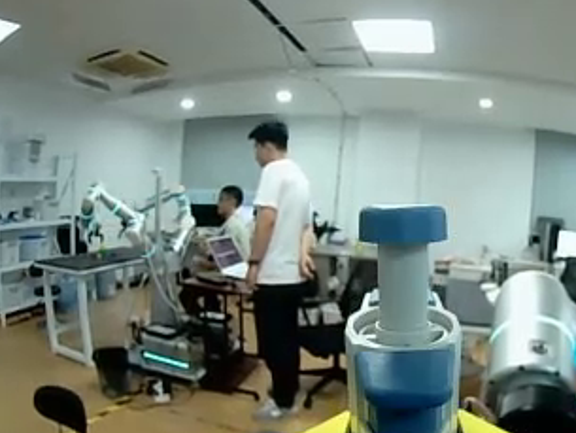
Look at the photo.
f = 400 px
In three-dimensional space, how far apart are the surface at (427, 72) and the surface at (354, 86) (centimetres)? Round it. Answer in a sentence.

Measured in 3D, the distance from the surface at (427, 72) to the surface at (354, 86) is 89 cm.

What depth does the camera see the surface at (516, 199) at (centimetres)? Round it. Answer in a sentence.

The surface at (516, 199) is at a depth of 466 cm.

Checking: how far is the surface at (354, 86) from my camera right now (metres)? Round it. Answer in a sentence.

The depth of the surface at (354, 86) is 4.15 m.

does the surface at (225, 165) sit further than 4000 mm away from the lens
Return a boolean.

true

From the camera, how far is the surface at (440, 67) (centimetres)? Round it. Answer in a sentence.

In camera coordinates, the surface at (440, 67) has a depth of 343 cm.

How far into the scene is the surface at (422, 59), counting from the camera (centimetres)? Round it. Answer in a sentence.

From the viewpoint of this photo, the surface at (422, 59) is 335 cm away.

